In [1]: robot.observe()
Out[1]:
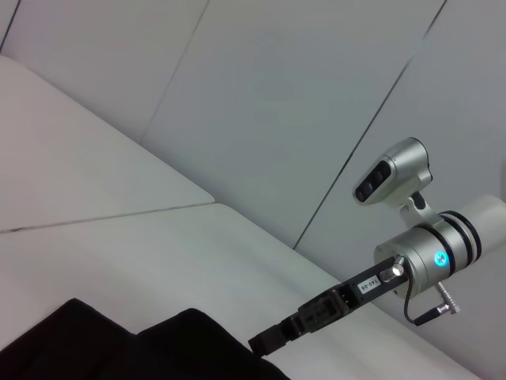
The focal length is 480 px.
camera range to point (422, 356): 72.7 cm
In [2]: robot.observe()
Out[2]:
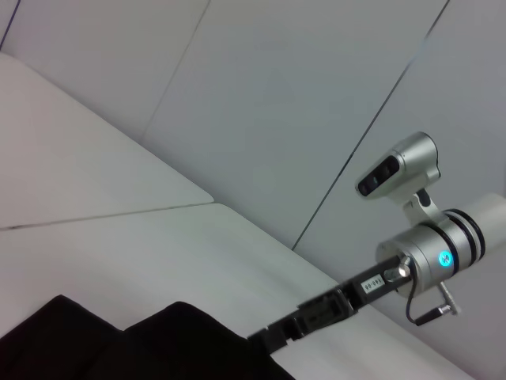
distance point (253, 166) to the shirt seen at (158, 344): 54.4 cm
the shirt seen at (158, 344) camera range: 40.3 cm
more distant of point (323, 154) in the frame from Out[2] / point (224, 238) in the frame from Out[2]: point (323, 154) in the frame from Out[2]
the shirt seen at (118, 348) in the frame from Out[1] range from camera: 37.7 cm
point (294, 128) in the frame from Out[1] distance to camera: 88.0 cm
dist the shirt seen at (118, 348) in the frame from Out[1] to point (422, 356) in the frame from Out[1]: 51.8 cm
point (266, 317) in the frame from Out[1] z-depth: 57.4 cm
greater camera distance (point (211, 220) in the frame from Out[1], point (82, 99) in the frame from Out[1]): point (82, 99) in the frame from Out[1]
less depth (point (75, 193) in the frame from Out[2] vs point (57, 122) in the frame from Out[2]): point (75, 193) in the frame from Out[2]
